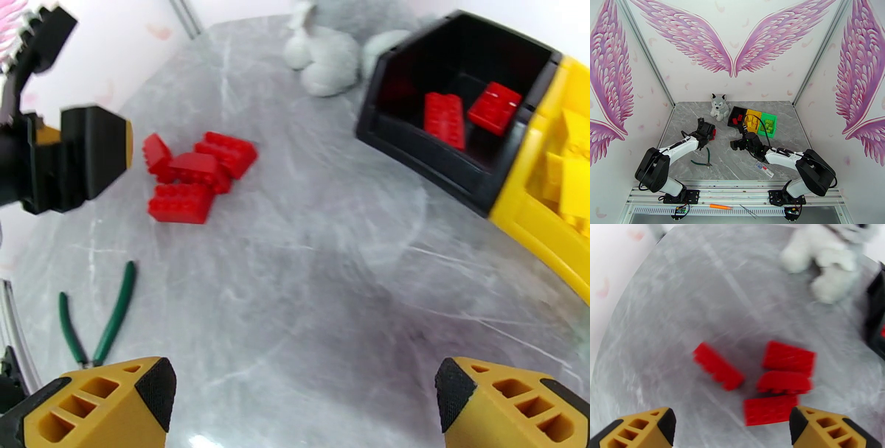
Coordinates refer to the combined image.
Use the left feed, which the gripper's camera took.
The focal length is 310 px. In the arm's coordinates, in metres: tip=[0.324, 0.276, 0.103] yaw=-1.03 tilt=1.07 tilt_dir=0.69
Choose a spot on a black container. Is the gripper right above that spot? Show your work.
Black container: pixel (420, 150)
Going straight down, the gripper lands at: (348, 389)
Error right in the picture ≈ 0.066 m
Error up in the picture ≈ 0.140 m
Picture right, in the arm's axes = (cos(yaw), sin(yaw)) = (cos(-1.03), sin(-1.03)) = (0.515, -0.857)
Picture up, in the arm's axes = (-sin(yaw), cos(yaw)) = (0.857, 0.515)
Move = error right × picture right + error up × picture up = 0.066 × (0.515, -0.857) + 0.140 × (0.857, 0.515) = (0.154, 0.016) m
New position = tip + move = (0.324, 0.276) + (0.154, 0.016) = (0.478, 0.292) m
Length of the move = √(0.154² + 0.016²) = 0.155 m
Lined up (within 0.02 m)? 0.155 ≥ 0.02, so no
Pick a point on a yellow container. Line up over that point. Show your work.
Yellow container: pixel (538, 228)
Going straight down, the gripper lands at: (348, 389)
Error right in the picture ≈ 0.127 m
Error up in the picture ≈ 0.067 m
Picture right, in the arm's axes = (cos(yaw), sin(yaw)) = (cos(-1.03), sin(-1.03)) = (0.515, -0.857)
Picture up, in the arm's axes = (-sin(yaw), cos(yaw)) = (0.857, 0.515)
Move = error right × picture right + error up × picture up = 0.127 × (0.515, -0.857) + 0.067 × (0.857, 0.515) = (0.123, -0.074) m
New position = tip + move = (0.324, 0.276) + (0.123, -0.074) = (0.447, 0.202) m
Length of the move = √(0.123² + (-0.074)²) = 0.144 m
Already lined up (within 0.02 m)? 0.144 ≥ 0.02, so no
